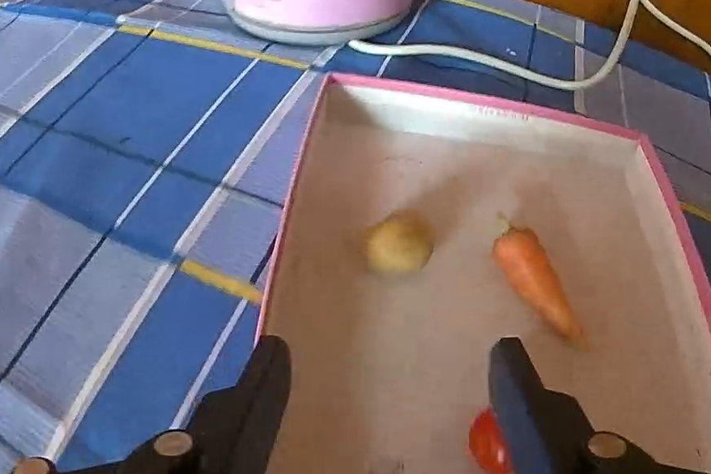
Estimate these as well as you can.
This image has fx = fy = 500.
Image-space vertical direction needed to move the red tomato seen at column 487, row 443 onto the orange carrot: up or down? up
Where is the small pale potato relative to the orange carrot in the image, left or right? left
Check this for me: is the small pale potato narrower than 1cm? no
Ignoring horizontal offset, is the small pale potato down or up from the red tomato seen at column 487, row 443 in the frame? up
